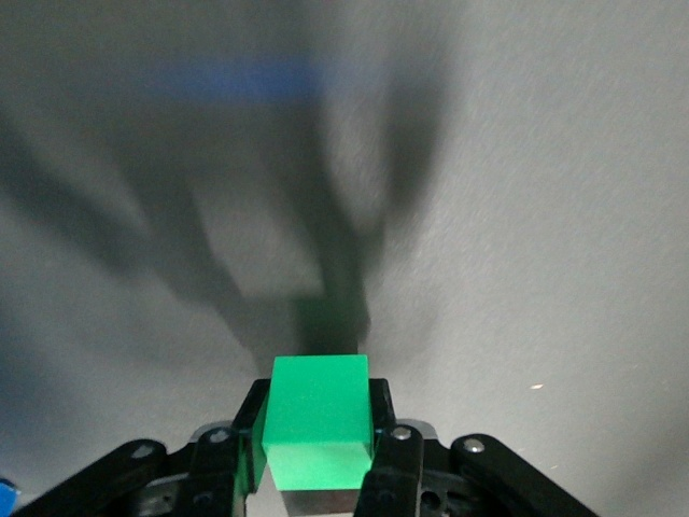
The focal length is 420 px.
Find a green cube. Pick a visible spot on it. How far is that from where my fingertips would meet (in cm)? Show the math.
Where the fingertips would meet: at (321, 420), depth ~ 16.4 cm
Green cube: at (319, 428), depth ~ 12.9 cm
Forward = object depth - fingertip depth = 12.9 - 16.4 = -3.5 cm
Right of the fingertips ~ 0.1 cm
Down from the fingertips ~ -1.1 cm
Total distance = sqrt(forward**2 + right**2 + down**2) = sqrt((-3.5)**2 + 0.1**2 + (-1.1)**2) = 3.7 cm
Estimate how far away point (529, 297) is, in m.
0.157
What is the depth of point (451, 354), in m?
0.179
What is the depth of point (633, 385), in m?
0.197
